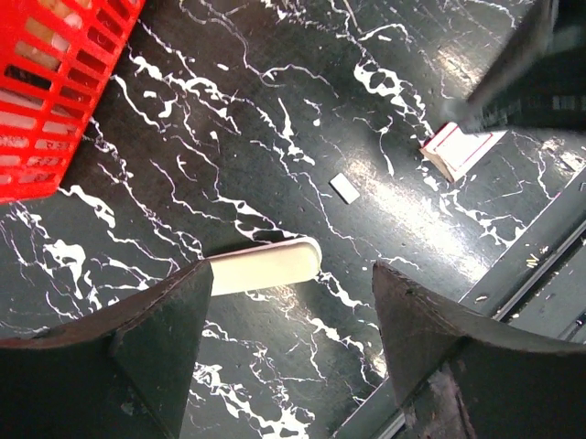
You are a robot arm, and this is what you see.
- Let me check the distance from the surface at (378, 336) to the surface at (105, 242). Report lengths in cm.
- 26.0 cm.
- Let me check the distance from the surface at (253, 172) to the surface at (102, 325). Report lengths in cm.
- 24.3 cm.
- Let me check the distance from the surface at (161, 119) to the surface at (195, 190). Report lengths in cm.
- 7.0 cm.
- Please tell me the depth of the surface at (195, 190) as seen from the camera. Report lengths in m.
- 0.316 m.
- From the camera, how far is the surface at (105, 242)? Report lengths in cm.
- 32.3 cm.
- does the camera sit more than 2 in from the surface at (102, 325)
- Yes.
